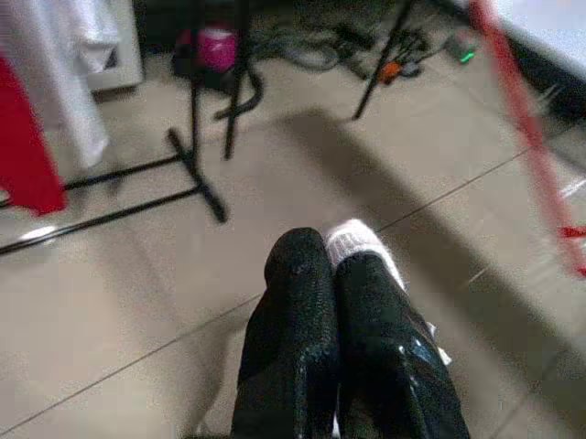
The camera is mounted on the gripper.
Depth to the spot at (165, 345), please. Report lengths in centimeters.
82.0 cm
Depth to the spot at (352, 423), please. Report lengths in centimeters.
6.4 cm
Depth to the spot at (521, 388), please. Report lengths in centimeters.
92.5 cm
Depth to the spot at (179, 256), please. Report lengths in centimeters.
92.0 cm
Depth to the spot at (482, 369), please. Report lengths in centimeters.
92.8 cm
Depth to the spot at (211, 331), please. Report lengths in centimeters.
85.1 cm
